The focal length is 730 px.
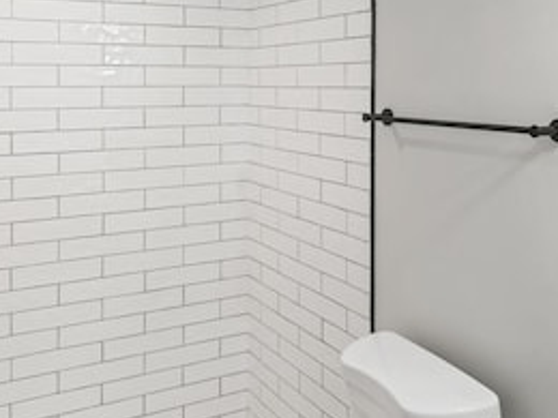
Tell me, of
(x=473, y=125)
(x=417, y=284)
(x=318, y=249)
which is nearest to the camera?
(x=473, y=125)

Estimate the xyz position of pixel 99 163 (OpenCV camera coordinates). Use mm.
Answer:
(-689, -179, 2839)

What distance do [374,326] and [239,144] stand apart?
1.10m

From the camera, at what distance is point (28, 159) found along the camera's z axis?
2715mm

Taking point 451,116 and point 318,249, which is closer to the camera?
point 451,116

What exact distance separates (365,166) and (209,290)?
3.53ft

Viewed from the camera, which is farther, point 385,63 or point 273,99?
point 273,99

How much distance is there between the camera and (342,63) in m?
2.43

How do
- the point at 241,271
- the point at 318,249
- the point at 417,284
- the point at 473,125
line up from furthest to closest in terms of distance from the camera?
the point at 241,271
the point at 318,249
the point at 417,284
the point at 473,125

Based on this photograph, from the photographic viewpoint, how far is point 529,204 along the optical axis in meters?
1.74

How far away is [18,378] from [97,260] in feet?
1.69

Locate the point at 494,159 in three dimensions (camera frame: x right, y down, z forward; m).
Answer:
(0.55, -0.13, 1.84)

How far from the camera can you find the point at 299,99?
8.93 feet

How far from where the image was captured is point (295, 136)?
2.77 m

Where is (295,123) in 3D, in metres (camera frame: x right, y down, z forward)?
(0.06, -0.33, 2.76)

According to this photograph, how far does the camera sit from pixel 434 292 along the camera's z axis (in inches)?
82.5

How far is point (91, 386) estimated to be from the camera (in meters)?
2.94

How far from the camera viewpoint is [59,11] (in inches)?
106

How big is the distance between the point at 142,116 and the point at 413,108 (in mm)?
1220

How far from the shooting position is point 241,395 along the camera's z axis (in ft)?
10.7

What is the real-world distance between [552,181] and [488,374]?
565 mm

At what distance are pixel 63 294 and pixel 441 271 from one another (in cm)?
151

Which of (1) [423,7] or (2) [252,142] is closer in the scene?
(1) [423,7]
